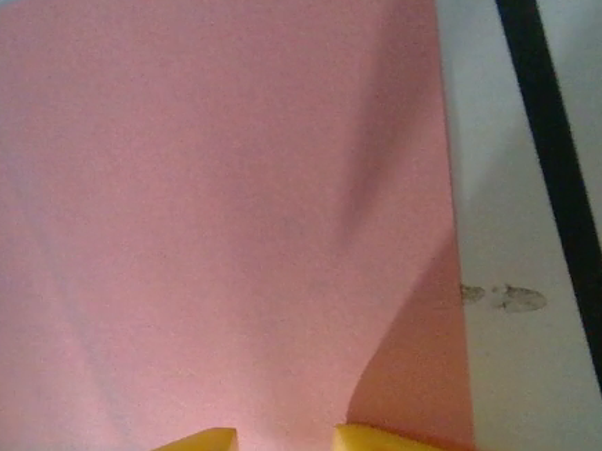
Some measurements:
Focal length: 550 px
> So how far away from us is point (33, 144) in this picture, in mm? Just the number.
109
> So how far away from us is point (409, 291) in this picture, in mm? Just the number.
77
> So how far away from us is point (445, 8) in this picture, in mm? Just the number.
66
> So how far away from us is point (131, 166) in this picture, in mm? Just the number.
97
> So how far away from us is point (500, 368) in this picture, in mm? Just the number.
74
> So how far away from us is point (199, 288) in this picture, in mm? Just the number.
97
